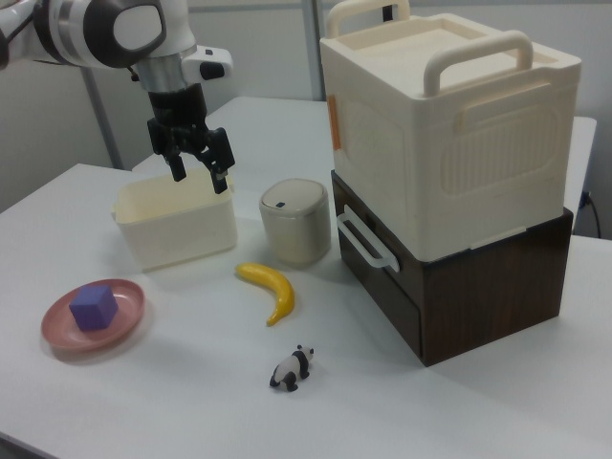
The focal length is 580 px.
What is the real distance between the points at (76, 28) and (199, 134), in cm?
22.4
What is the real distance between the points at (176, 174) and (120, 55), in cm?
27.0
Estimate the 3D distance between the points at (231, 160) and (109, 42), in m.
0.24
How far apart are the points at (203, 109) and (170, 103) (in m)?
0.05
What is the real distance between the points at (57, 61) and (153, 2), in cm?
14.8
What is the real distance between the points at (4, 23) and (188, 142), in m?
0.27
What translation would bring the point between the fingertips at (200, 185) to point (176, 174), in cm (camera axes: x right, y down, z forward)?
-4.0, -1.8, 1.2
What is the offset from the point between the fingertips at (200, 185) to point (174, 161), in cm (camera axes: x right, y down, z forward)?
-4.1, -3.8, 0.2
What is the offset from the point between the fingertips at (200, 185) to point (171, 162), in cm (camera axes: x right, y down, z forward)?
-4.5, -3.6, -0.1
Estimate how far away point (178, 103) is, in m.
0.80
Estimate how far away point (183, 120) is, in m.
0.82
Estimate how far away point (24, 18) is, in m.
0.70
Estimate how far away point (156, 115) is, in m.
0.82
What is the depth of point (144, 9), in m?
0.69
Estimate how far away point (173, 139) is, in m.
0.86
